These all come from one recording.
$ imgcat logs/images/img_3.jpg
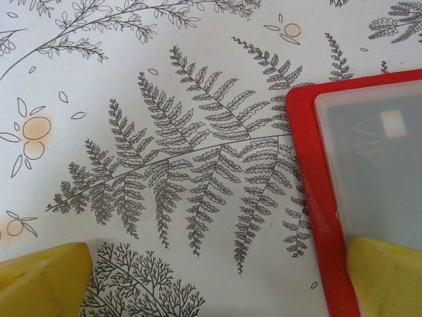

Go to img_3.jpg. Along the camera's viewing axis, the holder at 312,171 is ten centimetres out.
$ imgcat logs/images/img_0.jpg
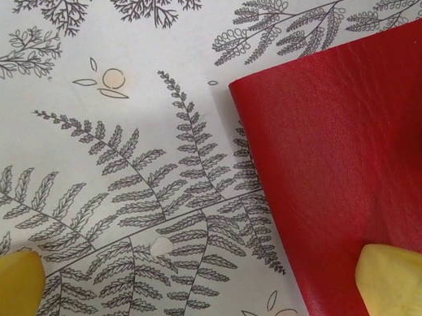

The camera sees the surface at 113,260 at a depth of ten centimetres.
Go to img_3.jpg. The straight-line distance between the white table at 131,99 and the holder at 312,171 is eight centimetres.
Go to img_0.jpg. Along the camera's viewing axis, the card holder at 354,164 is ten centimetres out.
